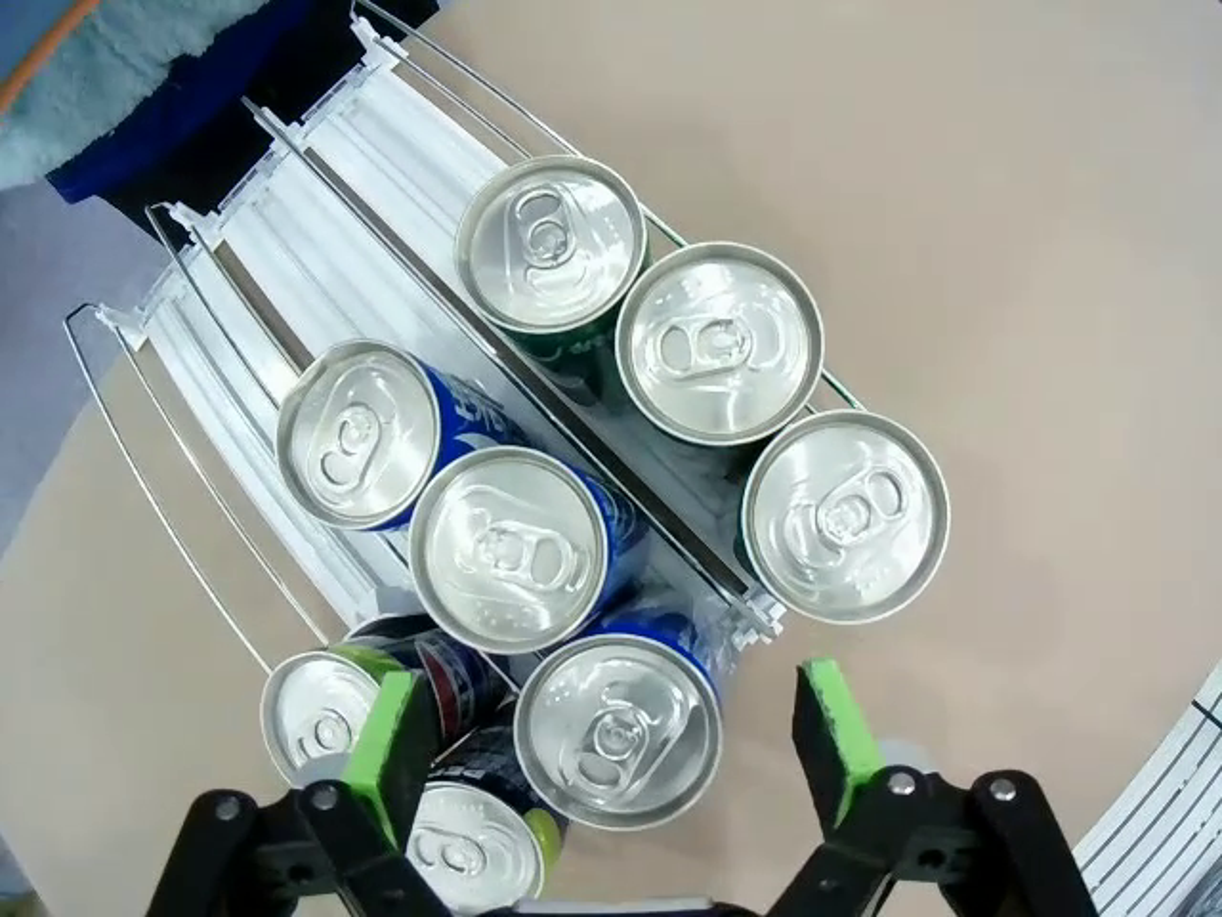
Measure the width of the blue beverage can at pixel (x=524, y=543) from the image.
[A] 89 millimeters
[B] 55 millimeters
=> B
